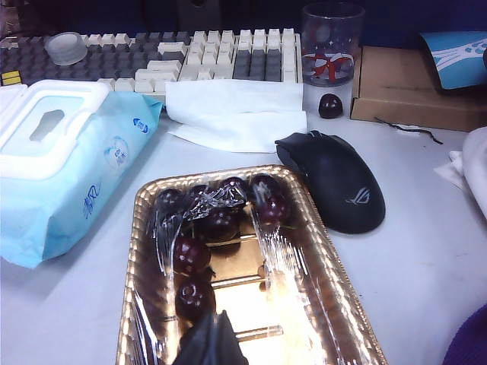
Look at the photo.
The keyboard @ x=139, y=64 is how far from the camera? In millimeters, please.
About 434mm.
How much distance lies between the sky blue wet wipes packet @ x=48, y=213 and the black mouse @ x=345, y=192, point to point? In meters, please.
About 0.219m.
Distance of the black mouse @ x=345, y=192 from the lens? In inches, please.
About 10.9in.
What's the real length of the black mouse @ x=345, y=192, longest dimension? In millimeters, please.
About 107mm.
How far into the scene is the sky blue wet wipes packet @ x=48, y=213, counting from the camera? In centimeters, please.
About 24.1cm.
